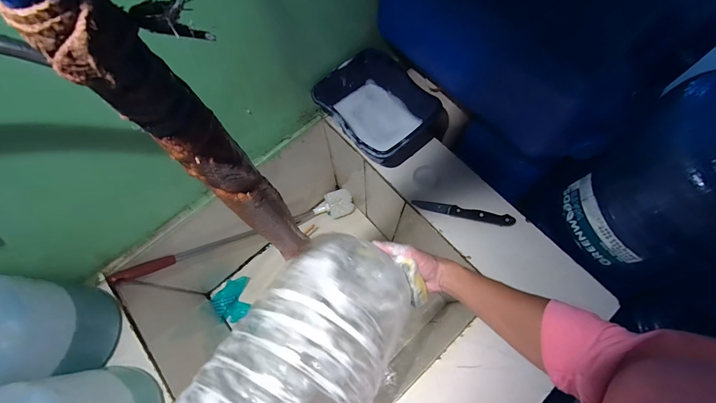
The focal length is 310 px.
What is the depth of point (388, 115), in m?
0.555
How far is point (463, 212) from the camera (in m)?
0.551
